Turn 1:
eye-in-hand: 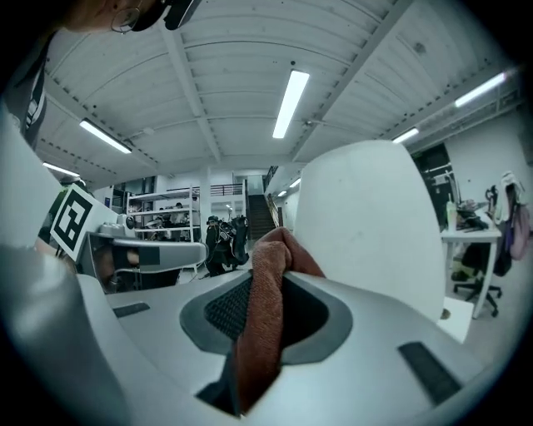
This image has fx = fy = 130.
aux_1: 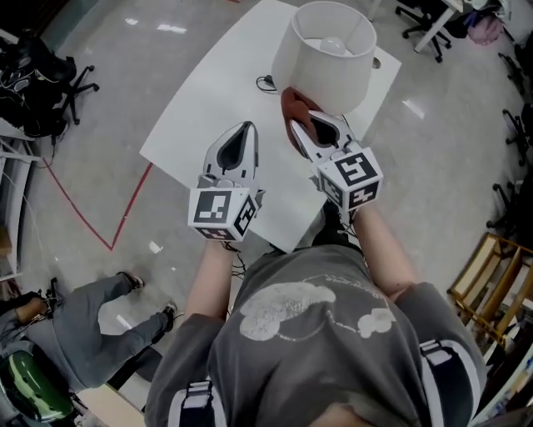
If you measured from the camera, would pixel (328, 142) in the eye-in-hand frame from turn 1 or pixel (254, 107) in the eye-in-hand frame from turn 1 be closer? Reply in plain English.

In the depth comparison of pixel (328, 142) in the eye-in-hand frame from turn 1 and pixel (254, 107) in the eye-in-hand frame from turn 1, the closer one is pixel (254, 107) in the eye-in-hand frame from turn 1.

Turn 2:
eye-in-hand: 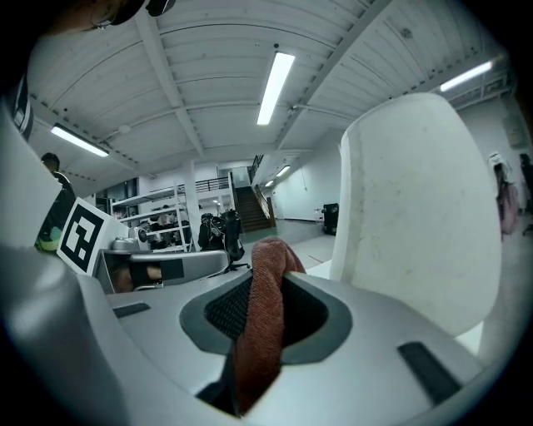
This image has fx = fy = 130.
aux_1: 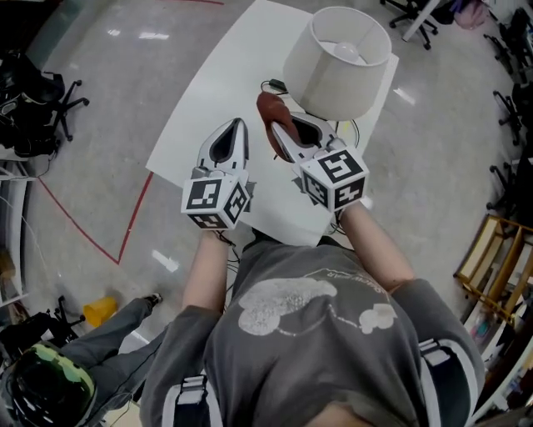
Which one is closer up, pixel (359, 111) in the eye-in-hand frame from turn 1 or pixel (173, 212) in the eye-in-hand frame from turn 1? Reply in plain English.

Looking at pixel (359, 111) in the eye-in-hand frame from turn 1 and pixel (173, 212) in the eye-in-hand frame from turn 1, what sits nearer the lens is pixel (359, 111) in the eye-in-hand frame from turn 1.

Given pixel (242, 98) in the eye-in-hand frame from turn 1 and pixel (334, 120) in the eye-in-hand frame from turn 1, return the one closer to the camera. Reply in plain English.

Of pixel (242, 98) in the eye-in-hand frame from turn 1 and pixel (334, 120) in the eye-in-hand frame from turn 1, the one in front from the camera's view is pixel (242, 98) in the eye-in-hand frame from turn 1.

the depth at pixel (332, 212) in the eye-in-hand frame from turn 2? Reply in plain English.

Looking through the camera, pixel (332, 212) in the eye-in-hand frame from turn 2 is about 3.21m away.

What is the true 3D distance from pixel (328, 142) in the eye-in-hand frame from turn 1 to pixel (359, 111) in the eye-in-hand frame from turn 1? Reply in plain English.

The vector from pixel (328, 142) in the eye-in-hand frame from turn 1 to pixel (359, 111) in the eye-in-hand frame from turn 1 has a length of 1.12m.

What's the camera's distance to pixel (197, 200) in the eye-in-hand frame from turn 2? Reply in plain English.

Pixel (197, 200) in the eye-in-hand frame from turn 2 is at a depth of 2.75m.

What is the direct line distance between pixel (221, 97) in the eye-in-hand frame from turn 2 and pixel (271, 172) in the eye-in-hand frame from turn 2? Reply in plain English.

A straight line from pixel (221, 97) in the eye-in-hand frame from turn 2 to pixel (271, 172) in the eye-in-hand frame from turn 2 would be 3.42m long.

